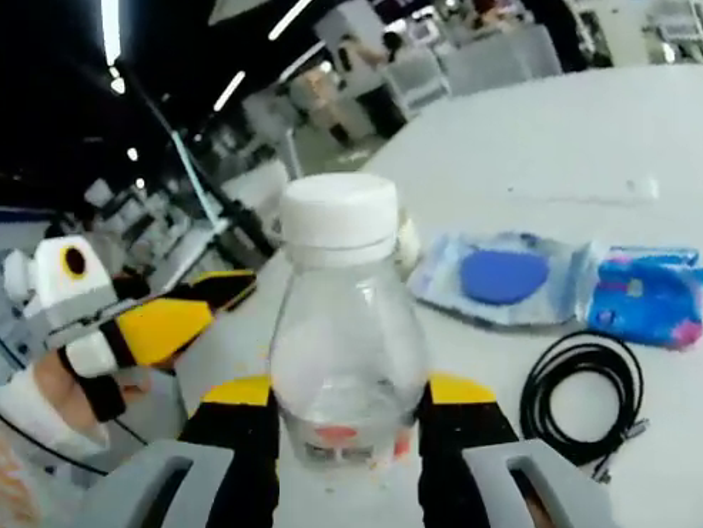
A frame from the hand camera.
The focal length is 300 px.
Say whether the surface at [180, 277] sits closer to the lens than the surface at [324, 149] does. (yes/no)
yes
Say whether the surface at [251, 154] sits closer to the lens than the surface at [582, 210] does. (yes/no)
no
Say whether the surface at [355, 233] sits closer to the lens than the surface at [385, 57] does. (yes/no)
yes
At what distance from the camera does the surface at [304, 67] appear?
3.44 meters
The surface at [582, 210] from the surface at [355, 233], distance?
0.38 meters
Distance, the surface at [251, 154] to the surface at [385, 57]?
2.65 meters
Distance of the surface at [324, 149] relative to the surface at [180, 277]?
4.01 meters
